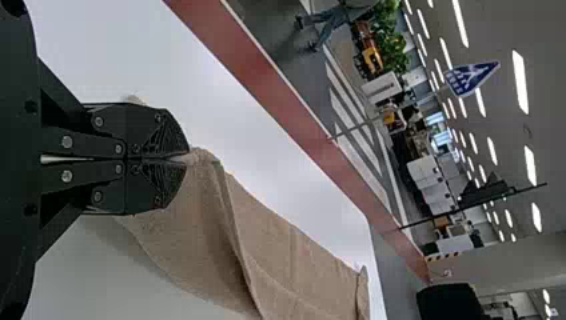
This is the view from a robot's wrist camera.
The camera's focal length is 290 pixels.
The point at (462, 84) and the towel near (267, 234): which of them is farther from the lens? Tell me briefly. The point at (462, 84), by depth.
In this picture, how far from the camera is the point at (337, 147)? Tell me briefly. About 409 cm.
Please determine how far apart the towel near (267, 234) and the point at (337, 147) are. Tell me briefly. 369 cm or so.
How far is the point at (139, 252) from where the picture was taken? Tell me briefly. Roughly 31 cm from the viewpoint.
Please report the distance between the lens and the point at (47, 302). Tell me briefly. It's roughly 23 cm from the lens.
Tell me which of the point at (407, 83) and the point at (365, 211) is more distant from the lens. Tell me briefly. The point at (407, 83) lies farther out.
